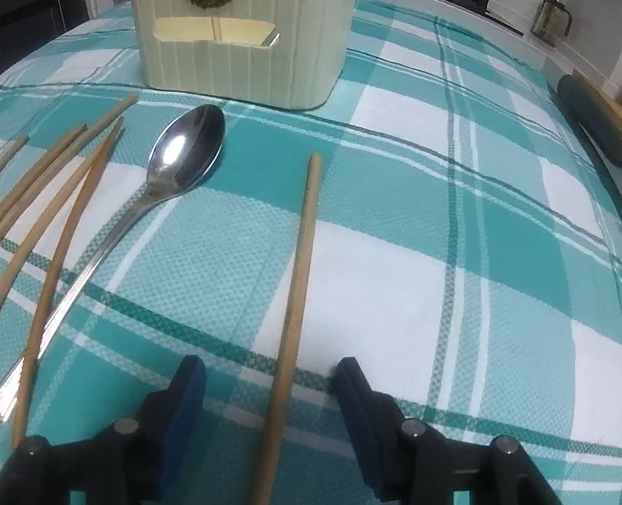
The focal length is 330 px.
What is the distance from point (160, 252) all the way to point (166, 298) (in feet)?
0.081

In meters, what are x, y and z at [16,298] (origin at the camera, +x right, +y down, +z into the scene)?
(-0.142, 0.020, 0.112)

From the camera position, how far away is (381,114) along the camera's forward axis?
23.8cm

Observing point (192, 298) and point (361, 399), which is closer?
point (361, 399)

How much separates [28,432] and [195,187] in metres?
0.147

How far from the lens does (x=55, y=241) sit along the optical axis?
0.133 meters

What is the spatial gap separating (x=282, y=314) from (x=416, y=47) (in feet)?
1.371

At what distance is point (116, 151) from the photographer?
0.584 feet

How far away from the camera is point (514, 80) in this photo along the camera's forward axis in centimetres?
39.7

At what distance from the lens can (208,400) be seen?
0.109 meters

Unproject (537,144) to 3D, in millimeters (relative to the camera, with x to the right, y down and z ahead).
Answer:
(242, -116, 274)

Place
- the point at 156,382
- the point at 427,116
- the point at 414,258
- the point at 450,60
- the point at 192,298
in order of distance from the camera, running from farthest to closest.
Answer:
the point at 450,60
the point at 427,116
the point at 414,258
the point at 192,298
the point at 156,382

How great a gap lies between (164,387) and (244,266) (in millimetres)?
63

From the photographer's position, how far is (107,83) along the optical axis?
232mm

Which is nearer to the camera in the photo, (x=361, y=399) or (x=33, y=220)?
(x=361, y=399)

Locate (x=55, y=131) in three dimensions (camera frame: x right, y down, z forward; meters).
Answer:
(-0.194, -0.101, 0.188)

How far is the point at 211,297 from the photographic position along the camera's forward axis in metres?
0.133

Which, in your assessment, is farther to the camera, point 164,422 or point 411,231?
point 411,231

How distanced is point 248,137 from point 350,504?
0.661ft

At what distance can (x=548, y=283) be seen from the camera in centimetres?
16.8

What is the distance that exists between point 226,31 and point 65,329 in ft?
0.659

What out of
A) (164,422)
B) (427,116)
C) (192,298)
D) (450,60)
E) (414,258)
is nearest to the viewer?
(164,422)

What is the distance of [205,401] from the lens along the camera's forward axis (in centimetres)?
10.8
